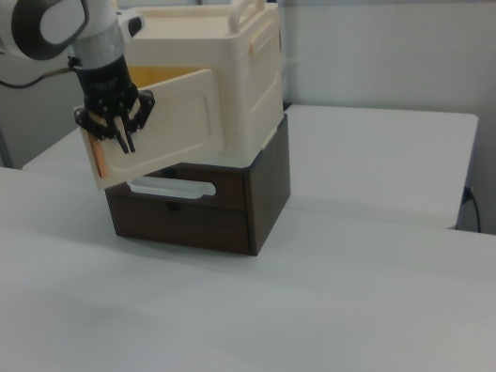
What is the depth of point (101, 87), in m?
0.833
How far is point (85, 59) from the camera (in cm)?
79.3
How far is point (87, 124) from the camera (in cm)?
89.7
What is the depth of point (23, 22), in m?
0.670
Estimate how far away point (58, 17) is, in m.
0.689
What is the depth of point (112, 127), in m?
0.905
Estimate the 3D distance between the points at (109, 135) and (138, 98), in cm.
8.1
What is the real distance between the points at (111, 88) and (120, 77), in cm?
2.2
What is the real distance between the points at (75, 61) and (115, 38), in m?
0.064
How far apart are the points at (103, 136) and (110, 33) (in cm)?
18.4
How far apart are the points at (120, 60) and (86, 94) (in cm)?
7.3
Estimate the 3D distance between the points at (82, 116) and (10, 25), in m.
0.233
